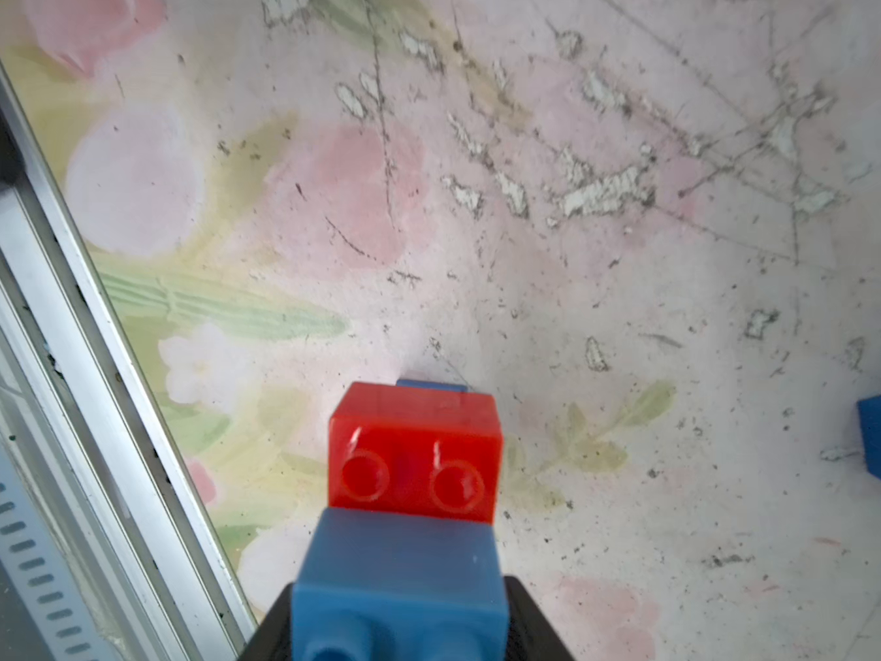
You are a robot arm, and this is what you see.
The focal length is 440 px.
(1) Which of the blue brick at (400, 594) or the red toy block at (413, 441) sits with a smaller gap to the image's lower border?
Solution: the blue brick
(2) With pixel rows counted downward from the top edge, which has the smaller row number, the red toy block at (413, 441) or the blue brick at (400, 594)?
Solution: the red toy block
